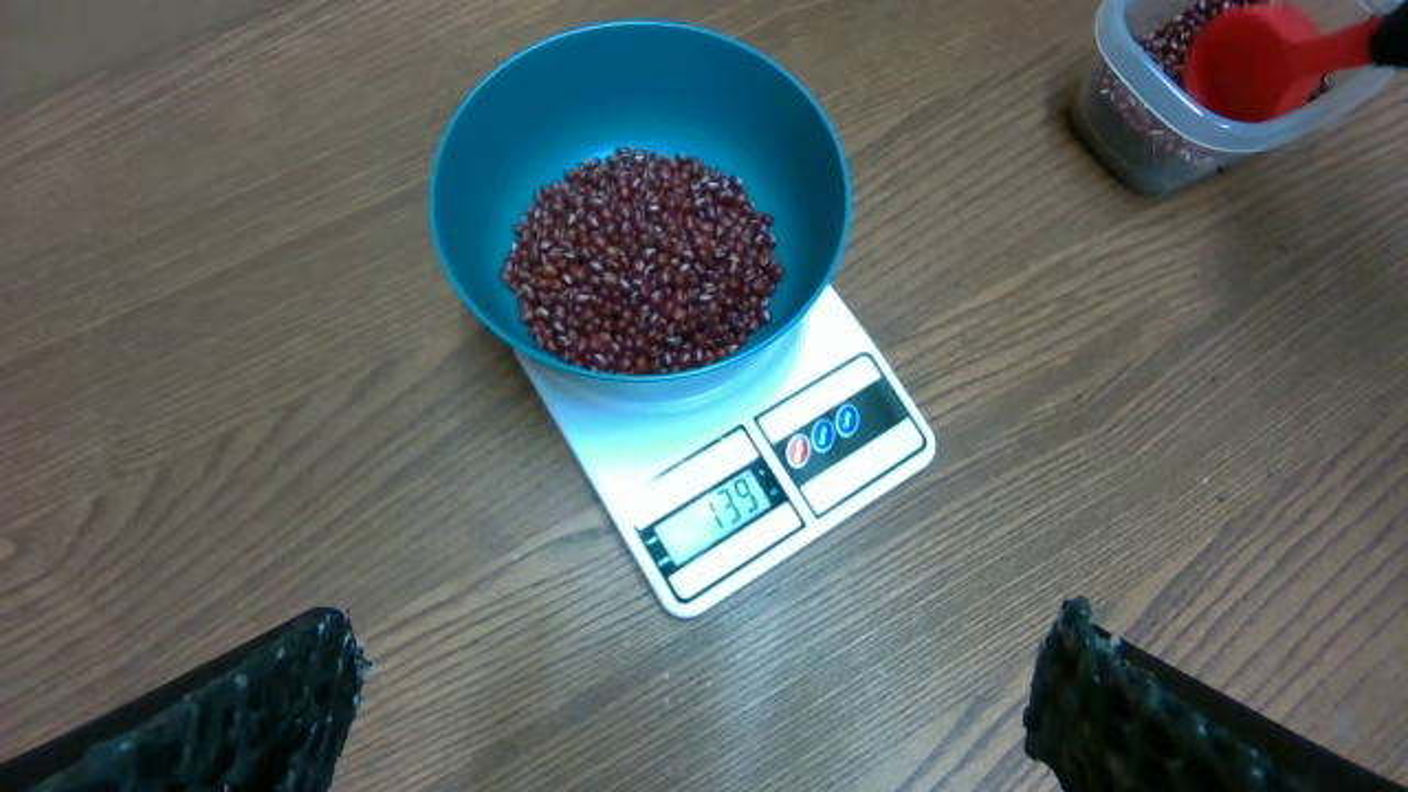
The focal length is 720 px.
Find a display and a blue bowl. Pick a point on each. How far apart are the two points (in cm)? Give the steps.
Display: pixel (735, 502), depth ≈ 33.0 cm
Blue bowl: pixel (663, 86), depth ≈ 33.5 cm
Gap in the image plane ≈ 19.7 cm
Depth gap = 33.5 − 33.0 = 0.5 cm
Total distance = √(gap in the image plane² + depth gap²) = √(19.7² + 0.5²) = 19.7 cm
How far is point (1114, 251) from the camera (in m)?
0.404
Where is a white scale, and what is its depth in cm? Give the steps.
Position in the image: (735, 458)
Edge pixels: (600, 492), (867, 334)
Size in pixels = √((867 − 600)² + (492 − 334)²) = 310 px
Physical size ≈ 15.1 cm
Distance from the camera = focal length × physical size / size in pixels = 720 × 15.1 / 310 = 35.1 cm
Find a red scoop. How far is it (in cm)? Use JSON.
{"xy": [1263, 56], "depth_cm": 36.3}
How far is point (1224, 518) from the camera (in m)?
0.356
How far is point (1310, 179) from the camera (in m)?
0.427
